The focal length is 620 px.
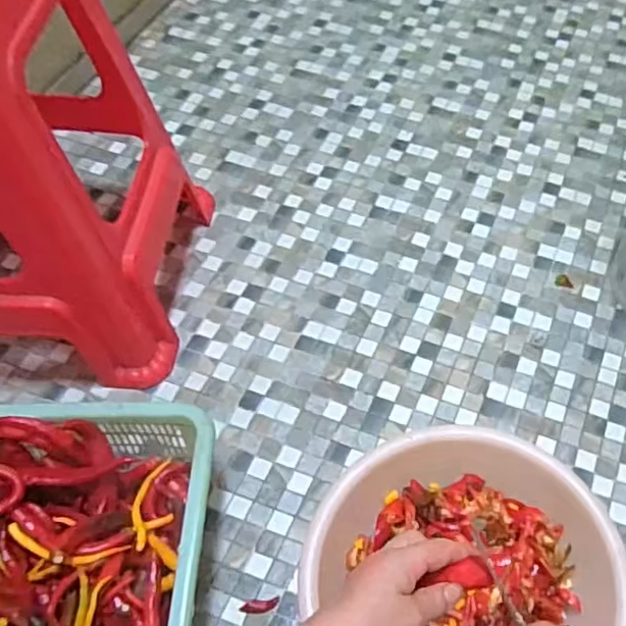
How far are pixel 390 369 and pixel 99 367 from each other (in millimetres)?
402

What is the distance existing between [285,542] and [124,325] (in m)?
0.364

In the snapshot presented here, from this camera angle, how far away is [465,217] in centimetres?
107.6

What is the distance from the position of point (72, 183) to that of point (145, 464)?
0.338 metres

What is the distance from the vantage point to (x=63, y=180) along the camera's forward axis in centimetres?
77.6

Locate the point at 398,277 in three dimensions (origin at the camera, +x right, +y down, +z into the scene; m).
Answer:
(0.140, -0.054, 1.016)

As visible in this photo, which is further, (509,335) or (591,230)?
(591,230)

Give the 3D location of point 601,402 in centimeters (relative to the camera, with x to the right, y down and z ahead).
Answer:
(41.8, 12.7, 84.9)

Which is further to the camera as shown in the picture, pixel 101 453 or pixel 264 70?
pixel 264 70

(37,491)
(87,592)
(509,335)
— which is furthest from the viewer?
(509,335)

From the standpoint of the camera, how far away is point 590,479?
777 mm

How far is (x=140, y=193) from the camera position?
0.906 meters

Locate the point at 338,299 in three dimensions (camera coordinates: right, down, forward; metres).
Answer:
(0.045, -0.019, 1.002)

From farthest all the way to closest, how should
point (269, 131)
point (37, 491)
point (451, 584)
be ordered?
point (269, 131)
point (37, 491)
point (451, 584)

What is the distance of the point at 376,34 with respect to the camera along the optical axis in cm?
138.3

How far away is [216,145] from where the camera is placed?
122.5 centimetres

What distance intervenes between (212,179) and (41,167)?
454 mm

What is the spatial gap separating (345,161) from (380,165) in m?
0.065

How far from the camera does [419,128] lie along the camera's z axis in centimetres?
121.8

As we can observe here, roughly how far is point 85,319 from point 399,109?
0.720m

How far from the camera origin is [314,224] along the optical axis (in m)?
1.097

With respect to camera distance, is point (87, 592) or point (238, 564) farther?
point (238, 564)

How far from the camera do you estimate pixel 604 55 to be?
130.6cm
